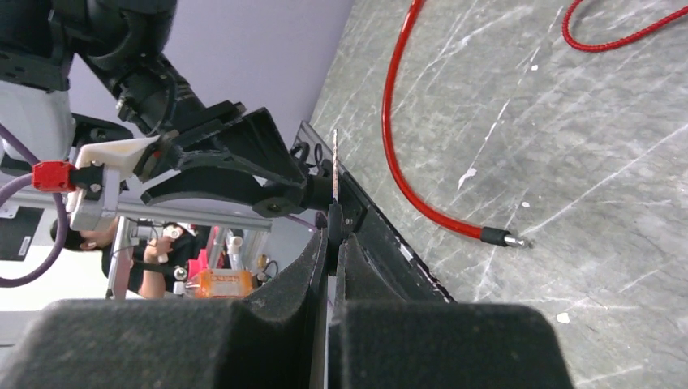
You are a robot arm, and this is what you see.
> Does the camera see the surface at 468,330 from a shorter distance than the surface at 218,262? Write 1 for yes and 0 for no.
1
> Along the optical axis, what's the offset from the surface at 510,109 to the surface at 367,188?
21.2 centimetres.
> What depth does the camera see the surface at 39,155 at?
39.3 centimetres.
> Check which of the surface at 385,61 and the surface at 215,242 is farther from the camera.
The surface at 215,242.
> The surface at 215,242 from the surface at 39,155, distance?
107.6 centimetres.
